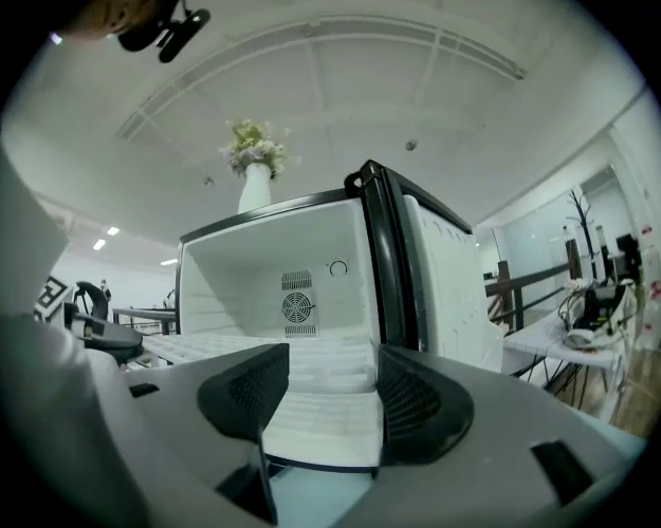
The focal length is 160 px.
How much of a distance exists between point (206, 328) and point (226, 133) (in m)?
2.692

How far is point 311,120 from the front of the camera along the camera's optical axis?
1.811m

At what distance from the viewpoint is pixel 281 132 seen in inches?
13.06

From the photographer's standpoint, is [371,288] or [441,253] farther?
[441,253]

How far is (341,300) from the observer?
0.384 meters

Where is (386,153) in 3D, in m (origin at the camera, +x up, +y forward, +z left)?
(1.660, 2.046, -0.840)

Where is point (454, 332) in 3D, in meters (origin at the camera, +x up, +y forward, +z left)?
(-0.105, 0.199, -0.191)

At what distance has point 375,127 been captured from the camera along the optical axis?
1.850 meters

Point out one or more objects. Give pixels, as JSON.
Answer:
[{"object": "shelf", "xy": [307, 359]}]

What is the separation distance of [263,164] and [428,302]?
1.641 feet

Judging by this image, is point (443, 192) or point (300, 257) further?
point (443, 192)

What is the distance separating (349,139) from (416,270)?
2706mm

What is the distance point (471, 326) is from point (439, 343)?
0.203 m

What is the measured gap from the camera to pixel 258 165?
386 millimetres

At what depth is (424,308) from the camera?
0.470 ft

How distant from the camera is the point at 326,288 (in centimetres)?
39.7

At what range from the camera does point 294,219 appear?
0.236 meters

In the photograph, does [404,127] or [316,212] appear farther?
[404,127]
